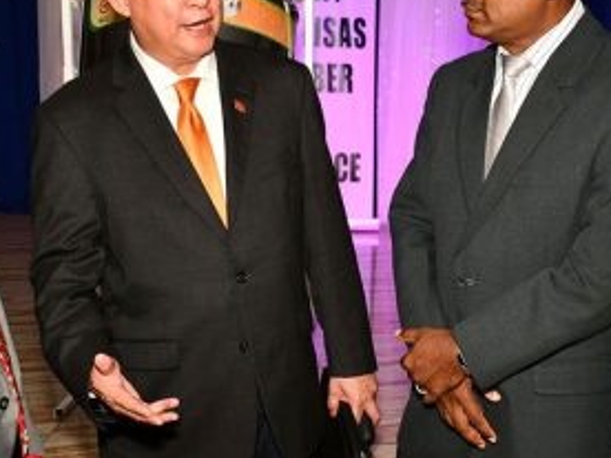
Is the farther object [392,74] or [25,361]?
[392,74]

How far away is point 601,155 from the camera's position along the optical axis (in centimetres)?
174

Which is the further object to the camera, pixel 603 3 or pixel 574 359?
pixel 603 3

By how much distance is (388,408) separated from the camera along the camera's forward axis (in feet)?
11.6

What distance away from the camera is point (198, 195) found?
6.00ft

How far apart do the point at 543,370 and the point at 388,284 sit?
3903 mm

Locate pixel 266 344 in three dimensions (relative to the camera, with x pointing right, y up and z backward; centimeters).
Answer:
(-7, -22, -188)

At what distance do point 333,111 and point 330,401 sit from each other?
536 cm

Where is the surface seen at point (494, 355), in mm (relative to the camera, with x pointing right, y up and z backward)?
(346, -230, -1759)

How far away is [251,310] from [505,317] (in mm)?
482

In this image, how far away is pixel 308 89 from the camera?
6.58ft

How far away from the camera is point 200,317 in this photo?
185 centimetres

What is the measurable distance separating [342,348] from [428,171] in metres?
0.41

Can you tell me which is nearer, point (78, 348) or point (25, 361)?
point (78, 348)

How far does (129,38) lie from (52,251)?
18.5 inches

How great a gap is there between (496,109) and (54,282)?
92 cm

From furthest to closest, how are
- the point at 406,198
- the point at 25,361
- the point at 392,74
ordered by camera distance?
the point at 392,74 > the point at 25,361 > the point at 406,198

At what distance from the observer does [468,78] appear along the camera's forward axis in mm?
2028

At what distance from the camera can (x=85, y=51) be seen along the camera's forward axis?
2945 millimetres

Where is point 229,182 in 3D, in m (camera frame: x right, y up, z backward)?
(-0.14, 0.09, -1.87)

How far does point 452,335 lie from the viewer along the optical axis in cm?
183

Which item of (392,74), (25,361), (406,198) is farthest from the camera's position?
(392,74)

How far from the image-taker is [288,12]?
318cm
